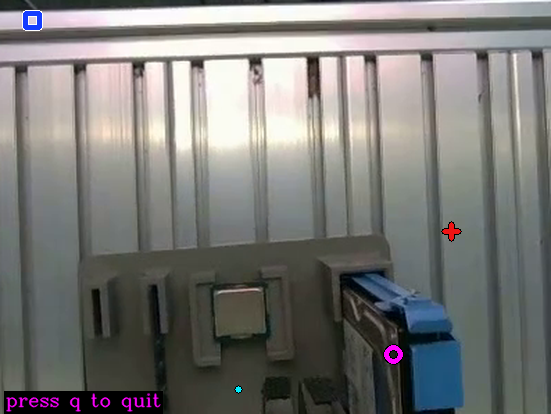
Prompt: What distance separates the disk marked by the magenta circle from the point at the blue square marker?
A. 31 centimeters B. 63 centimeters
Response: A

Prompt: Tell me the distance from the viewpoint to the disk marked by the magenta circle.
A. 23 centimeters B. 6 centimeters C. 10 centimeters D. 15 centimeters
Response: A

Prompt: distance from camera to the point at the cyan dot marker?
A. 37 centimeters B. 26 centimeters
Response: A

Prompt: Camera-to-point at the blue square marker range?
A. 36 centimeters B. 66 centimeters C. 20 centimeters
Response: A

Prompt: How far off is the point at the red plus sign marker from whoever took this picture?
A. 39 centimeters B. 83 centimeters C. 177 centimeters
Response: A

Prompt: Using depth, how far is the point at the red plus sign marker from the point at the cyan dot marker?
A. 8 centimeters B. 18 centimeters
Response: B

